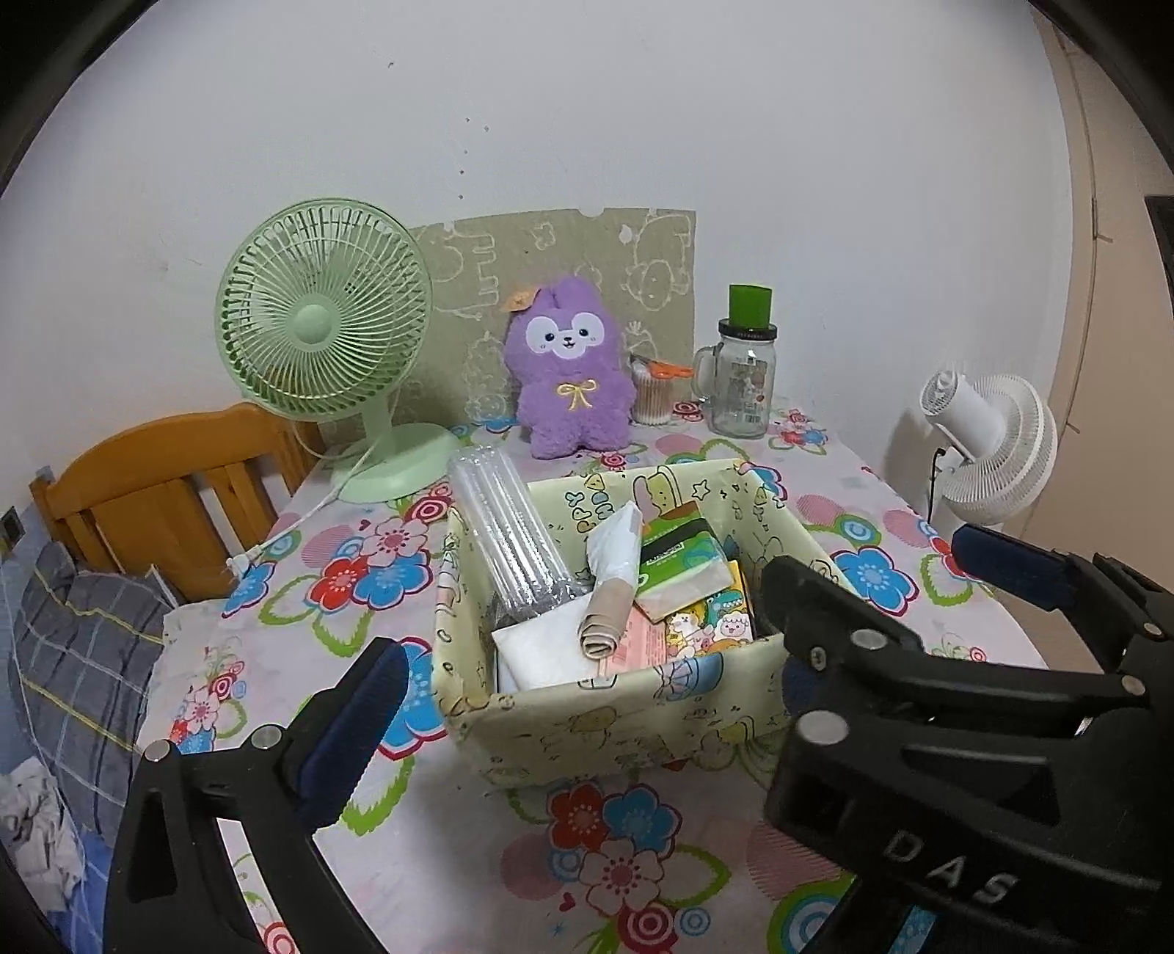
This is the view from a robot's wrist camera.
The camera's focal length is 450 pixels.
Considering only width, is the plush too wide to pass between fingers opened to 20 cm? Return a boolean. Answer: False
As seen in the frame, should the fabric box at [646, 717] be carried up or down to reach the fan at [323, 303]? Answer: Up.
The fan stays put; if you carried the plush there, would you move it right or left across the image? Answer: Left.
